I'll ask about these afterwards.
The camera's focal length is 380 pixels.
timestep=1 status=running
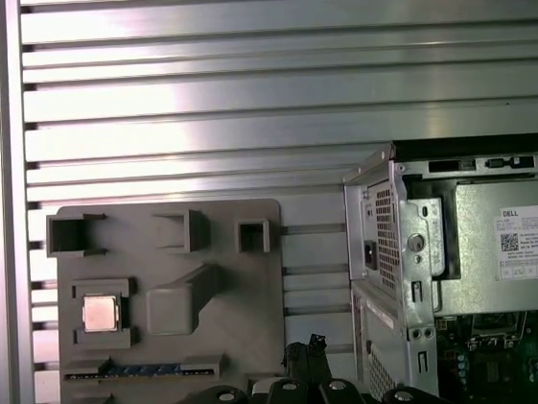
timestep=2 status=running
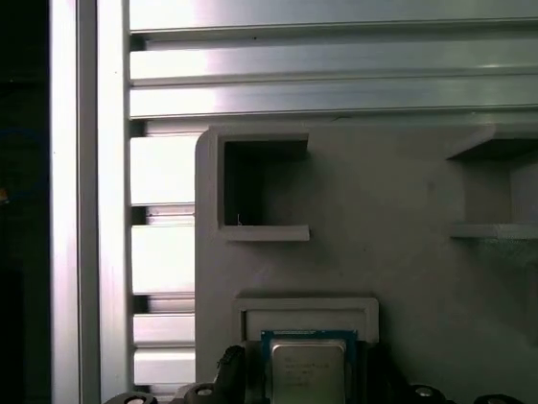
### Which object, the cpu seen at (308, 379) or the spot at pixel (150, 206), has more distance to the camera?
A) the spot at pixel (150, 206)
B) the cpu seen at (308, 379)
A

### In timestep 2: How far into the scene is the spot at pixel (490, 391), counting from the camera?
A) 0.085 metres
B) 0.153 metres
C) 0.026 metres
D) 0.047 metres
B

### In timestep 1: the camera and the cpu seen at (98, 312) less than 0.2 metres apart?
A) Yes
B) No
B

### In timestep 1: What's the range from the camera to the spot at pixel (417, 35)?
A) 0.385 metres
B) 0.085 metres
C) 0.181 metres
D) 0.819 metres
A

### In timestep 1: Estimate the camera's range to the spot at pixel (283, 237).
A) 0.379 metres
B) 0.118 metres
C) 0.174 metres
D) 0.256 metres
A

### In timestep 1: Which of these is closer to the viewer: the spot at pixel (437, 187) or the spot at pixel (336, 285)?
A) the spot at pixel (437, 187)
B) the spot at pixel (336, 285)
A

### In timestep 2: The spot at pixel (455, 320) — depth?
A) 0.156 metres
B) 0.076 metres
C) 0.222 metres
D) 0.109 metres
A

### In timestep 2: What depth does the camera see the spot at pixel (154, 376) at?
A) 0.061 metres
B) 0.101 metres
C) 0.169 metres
C

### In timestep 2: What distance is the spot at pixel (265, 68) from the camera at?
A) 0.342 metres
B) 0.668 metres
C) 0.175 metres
C

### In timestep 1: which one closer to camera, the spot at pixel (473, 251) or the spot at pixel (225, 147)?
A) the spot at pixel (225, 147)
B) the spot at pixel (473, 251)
B

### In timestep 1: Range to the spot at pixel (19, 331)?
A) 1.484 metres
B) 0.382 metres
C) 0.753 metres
B

